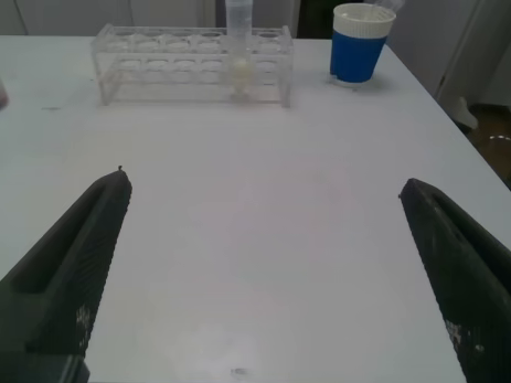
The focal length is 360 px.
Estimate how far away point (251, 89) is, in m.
0.461
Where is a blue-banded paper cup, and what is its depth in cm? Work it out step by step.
Pixel: (362, 20)
Endpoints: (333, 42), (382, 47)
Apparent span = sqrt((382 - 333)^2 + (47 - 42)^2) = 49 px
True span ≈ 6.2 cm
Depth = focal length * true span / apparent span = 360 * 6.2 / 49 = 45.6 cm
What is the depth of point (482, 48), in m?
1.500
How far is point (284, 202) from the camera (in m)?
0.325
